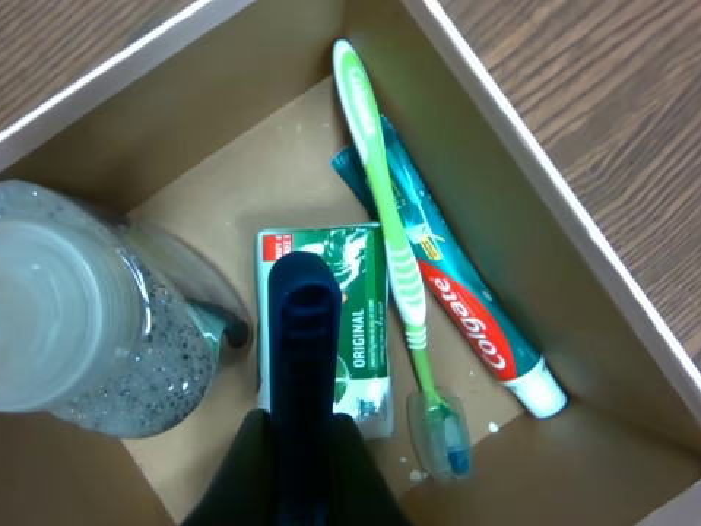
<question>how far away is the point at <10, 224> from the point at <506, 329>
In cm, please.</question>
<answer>Approx. 18.5 centimeters</answer>
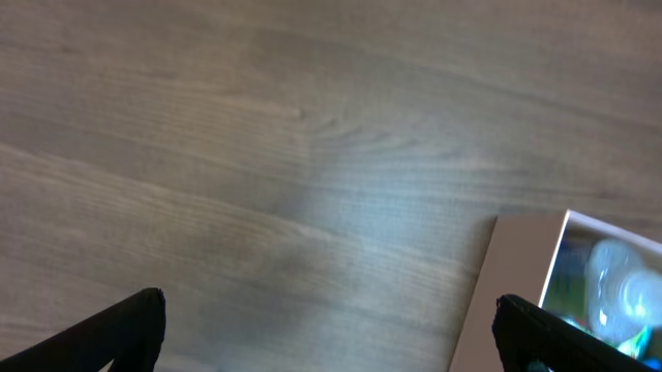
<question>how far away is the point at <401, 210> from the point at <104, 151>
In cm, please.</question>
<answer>Approx. 32.7 centimeters</answer>
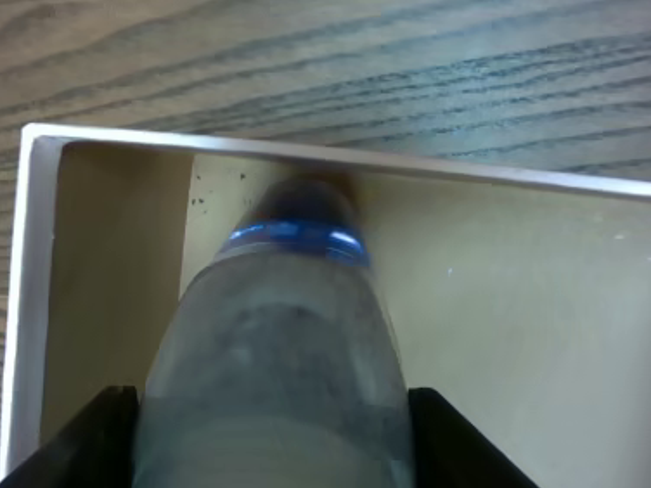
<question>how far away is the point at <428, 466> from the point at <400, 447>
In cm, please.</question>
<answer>Approx. 0.5 centimeters</answer>
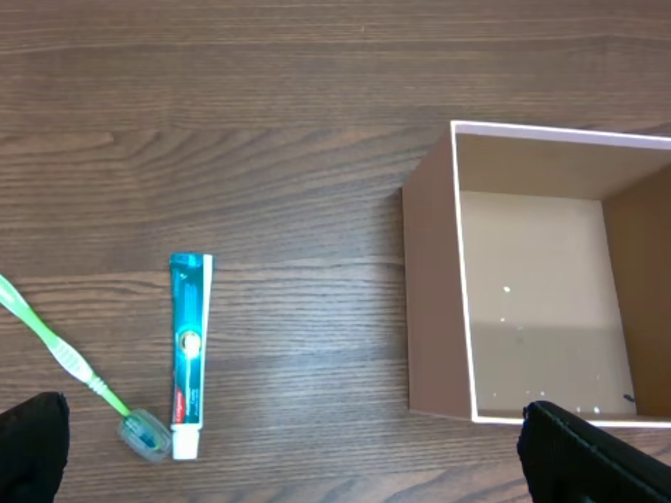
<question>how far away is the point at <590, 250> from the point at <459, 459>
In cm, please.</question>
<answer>Approx. 21.2 centimeters</answer>
